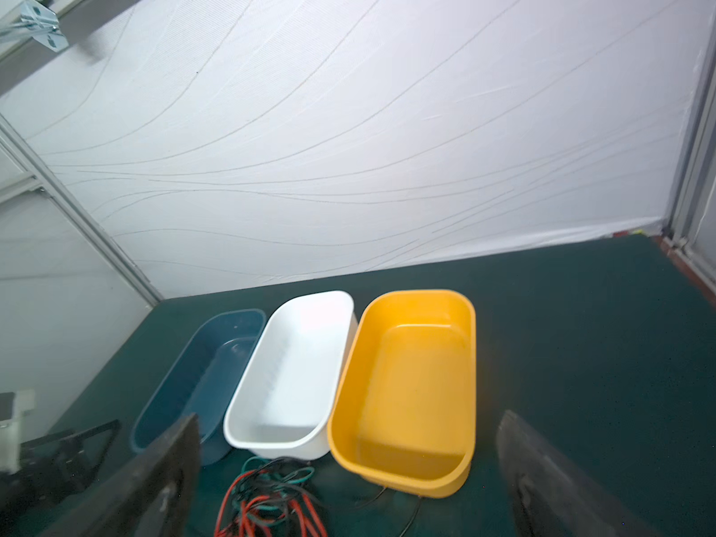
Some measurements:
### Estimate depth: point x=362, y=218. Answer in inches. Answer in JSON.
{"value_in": 23.9}

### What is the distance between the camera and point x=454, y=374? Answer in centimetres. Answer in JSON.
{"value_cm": 42.5}

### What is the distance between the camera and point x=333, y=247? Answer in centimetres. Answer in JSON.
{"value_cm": 66.6}

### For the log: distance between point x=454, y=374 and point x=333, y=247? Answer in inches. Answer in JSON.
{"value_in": 14.0}

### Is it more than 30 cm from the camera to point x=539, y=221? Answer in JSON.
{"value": true}

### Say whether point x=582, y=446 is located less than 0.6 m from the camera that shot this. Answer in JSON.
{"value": true}

